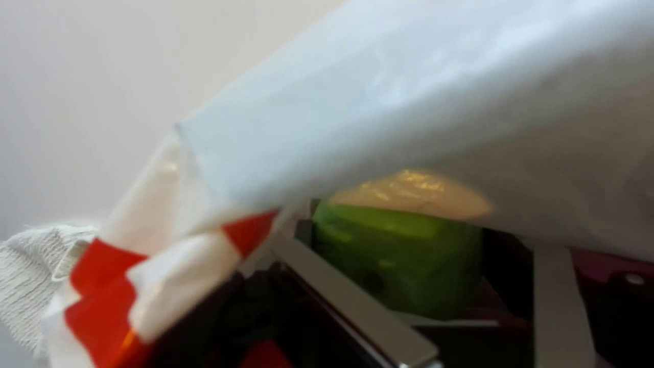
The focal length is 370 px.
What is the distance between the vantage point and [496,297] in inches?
5.63

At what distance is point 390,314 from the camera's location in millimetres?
87

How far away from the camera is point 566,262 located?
11.9 centimetres

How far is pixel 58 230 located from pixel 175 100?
0.20 metres

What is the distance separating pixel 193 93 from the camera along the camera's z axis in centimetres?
24.7

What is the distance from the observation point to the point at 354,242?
130mm

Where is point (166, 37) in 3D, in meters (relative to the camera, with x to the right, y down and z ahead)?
(-0.105, -0.096, 0.243)

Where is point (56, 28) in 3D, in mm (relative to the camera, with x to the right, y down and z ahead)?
(-206, -120, 285)

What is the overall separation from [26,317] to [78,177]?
167 mm

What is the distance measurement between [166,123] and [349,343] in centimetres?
23.2

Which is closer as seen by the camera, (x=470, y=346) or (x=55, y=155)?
(x=470, y=346)

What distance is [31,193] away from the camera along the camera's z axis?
0.37 metres

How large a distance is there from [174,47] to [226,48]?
0.138ft

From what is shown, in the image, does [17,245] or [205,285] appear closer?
[205,285]

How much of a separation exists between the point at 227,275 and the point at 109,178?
0.882 feet

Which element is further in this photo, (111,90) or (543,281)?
(111,90)

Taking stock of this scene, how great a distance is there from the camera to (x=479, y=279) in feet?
0.47

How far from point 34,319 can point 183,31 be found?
1.091 ft

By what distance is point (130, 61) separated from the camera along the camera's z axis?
0.863 feet

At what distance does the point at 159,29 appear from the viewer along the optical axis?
243 millimetres

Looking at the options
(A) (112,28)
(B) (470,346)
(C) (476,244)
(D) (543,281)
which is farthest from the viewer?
(A) (112,28)

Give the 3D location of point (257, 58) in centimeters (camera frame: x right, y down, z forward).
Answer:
(-4.1, -7.4, 21.8)

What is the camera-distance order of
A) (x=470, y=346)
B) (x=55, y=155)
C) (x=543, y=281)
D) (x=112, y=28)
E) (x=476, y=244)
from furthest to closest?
(x=55, y=155)
(x=112, y=28)
(x=476, y=244)
(x=543, y=281)
(x=470, y=346)
